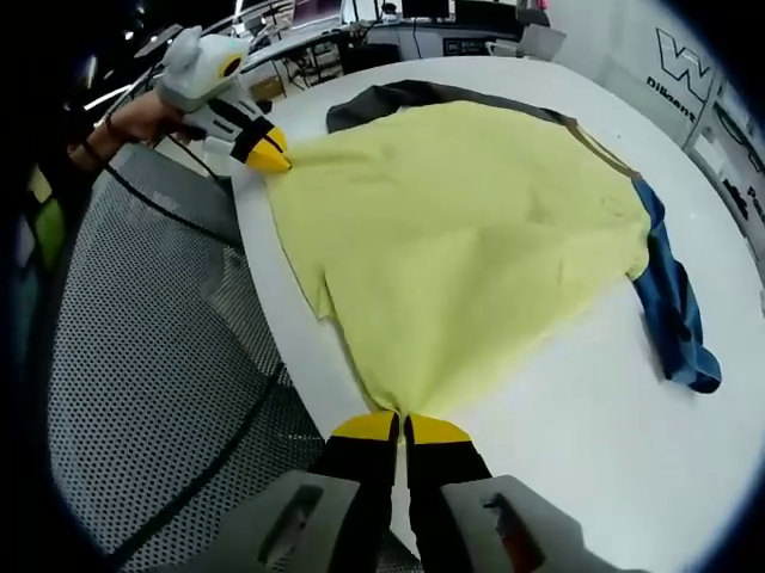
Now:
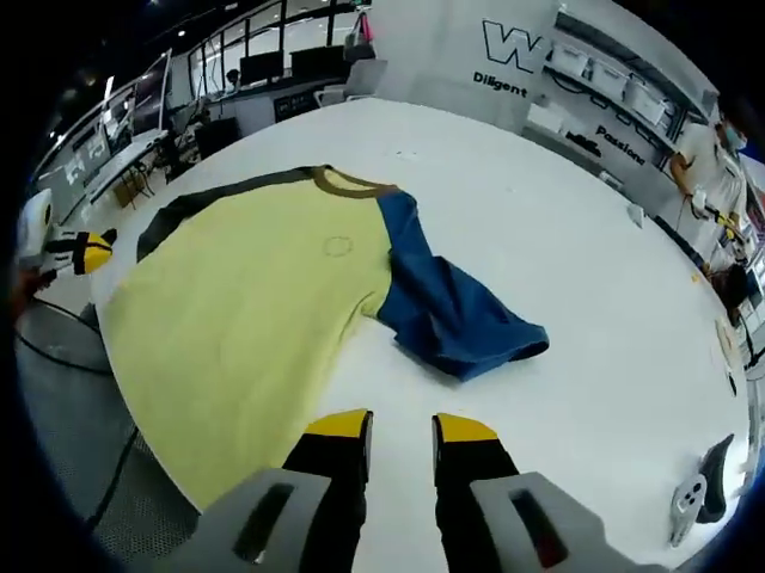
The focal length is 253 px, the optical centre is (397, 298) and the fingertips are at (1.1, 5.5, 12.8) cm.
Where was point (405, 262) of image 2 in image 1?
[662, 250]
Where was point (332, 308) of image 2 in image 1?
[611, 256]
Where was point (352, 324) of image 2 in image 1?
[617, 277]
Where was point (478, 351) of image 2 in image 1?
[694, 360]
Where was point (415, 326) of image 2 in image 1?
[661, 310]
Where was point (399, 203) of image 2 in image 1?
[649, 194]
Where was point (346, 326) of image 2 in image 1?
[615, 277]
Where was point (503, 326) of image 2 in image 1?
[702, 350]
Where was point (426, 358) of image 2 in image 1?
[657, 342]
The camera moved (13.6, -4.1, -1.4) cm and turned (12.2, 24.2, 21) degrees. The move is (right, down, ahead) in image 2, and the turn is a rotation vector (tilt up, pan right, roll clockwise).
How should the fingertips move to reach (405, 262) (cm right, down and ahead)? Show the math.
Same point in image 1: (662, 250)
Lens distortion: too large to triangulate
Depth by eye ≈ 24.1 cm
Right of the camera = (x - centre x) × depth / focal length = (405 - 397) × 24.1 / 253 = 0.8 cm
Down from the camera = (y - centre y) × depth / focal length = (262 - 298) × 24.1 / 253 = -3.4 cm
From the fingertips = (right, down, depth) - fingertips = (0.8, -3.4, 24.1) - (1.1, 5.5, 12.8) = (-0.3, -8.9, 11.3) cm
Is that point where the fingertips would close? no
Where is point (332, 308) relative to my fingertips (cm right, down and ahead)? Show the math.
Same point in image 1: (611, 256)
Lens distortion: too large to triangulate
Depth by eye ≈ 21.3 cm
Right of the camera = (x - centre x) × depth / focal length = (332 - 397) × 21.3 / 253 = -5.5 cm
Down from the camera = (y - centre y) × depth / focal length = (308 - 298) × 21.3 / 253 = 0.8 cm
From the fingertips = (right, down, depth) - fingertips = (-5.5, 0.8, 21.3) - (1.1, 5.5, 12.8) = (-6.6, -4.7, 8.5) cm
Is that point where the fingertips would close? no
